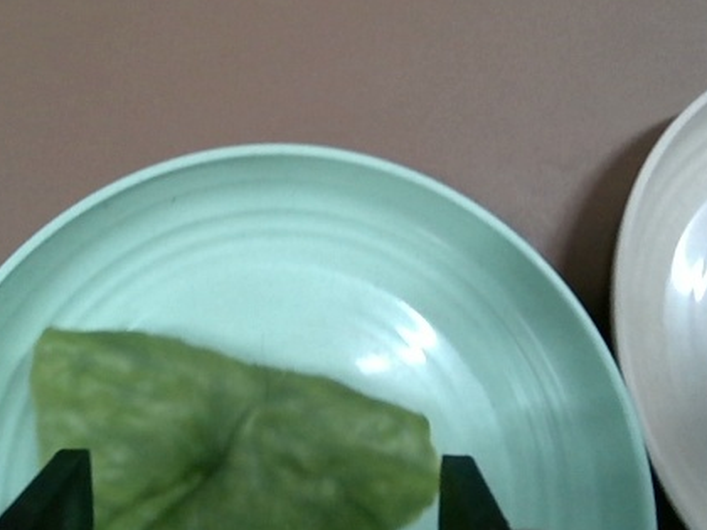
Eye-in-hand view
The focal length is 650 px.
Q: distance between pixel (451, 330) and pixel (59, 211)? Give it in meters. Answer: I'd say 0.131 m.
lettuce visible? Answer yes or no. Answer: yes
